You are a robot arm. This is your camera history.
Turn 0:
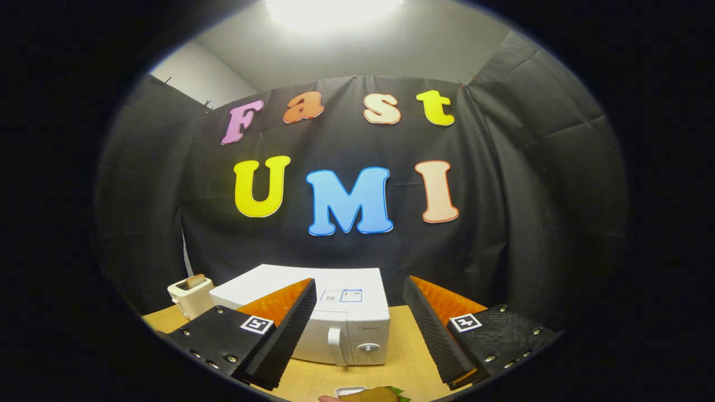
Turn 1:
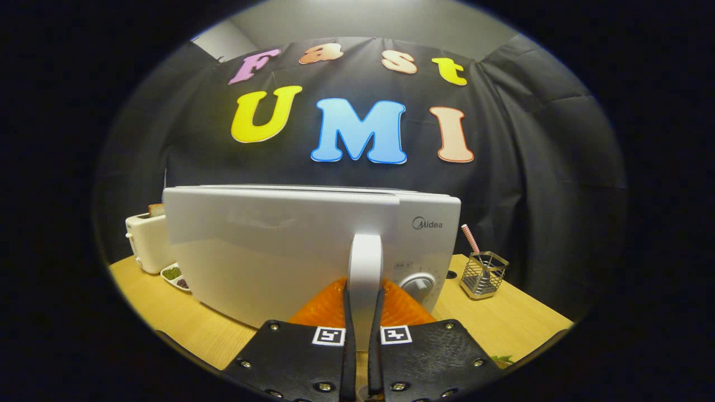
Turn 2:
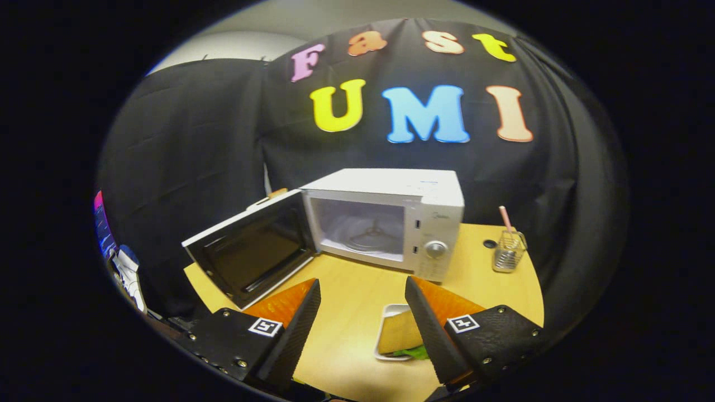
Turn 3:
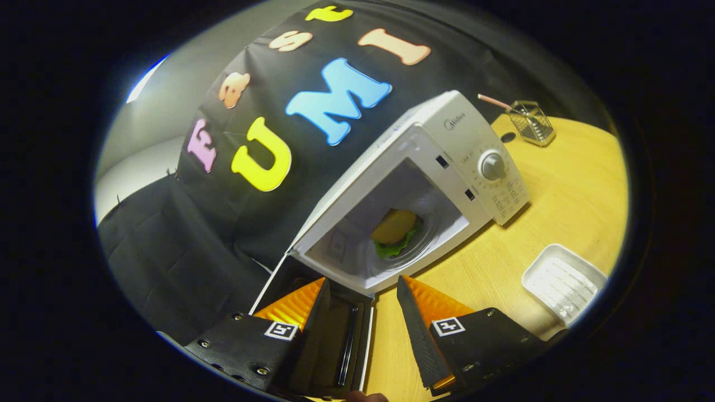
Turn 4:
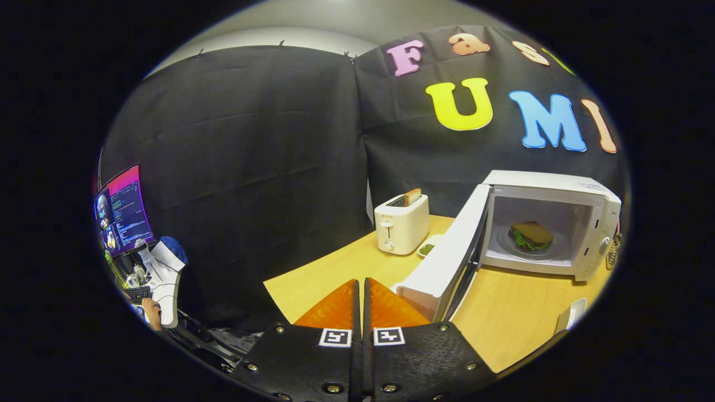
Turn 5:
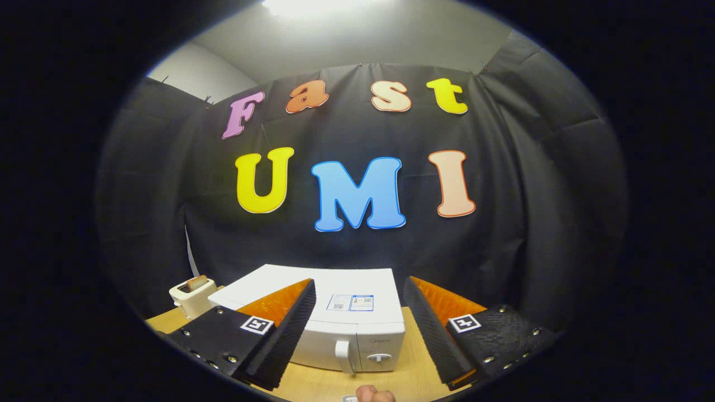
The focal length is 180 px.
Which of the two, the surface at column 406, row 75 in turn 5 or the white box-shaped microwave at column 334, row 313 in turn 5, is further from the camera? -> the surface at column 406, row 75 in turn 5
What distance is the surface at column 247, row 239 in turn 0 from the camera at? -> 72.6 cm
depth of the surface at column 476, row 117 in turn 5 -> 63.3 cm
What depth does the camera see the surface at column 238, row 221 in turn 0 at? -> 73.5 cm
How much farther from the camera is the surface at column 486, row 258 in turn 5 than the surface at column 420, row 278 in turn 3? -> 25.1 cm
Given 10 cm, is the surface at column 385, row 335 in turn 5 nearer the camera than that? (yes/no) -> no
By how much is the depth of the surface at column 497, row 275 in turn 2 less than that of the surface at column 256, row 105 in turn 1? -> 22.8 cm
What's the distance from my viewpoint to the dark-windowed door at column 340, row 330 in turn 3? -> 24.5 cm
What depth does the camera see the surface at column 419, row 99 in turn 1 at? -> 60.8 cm
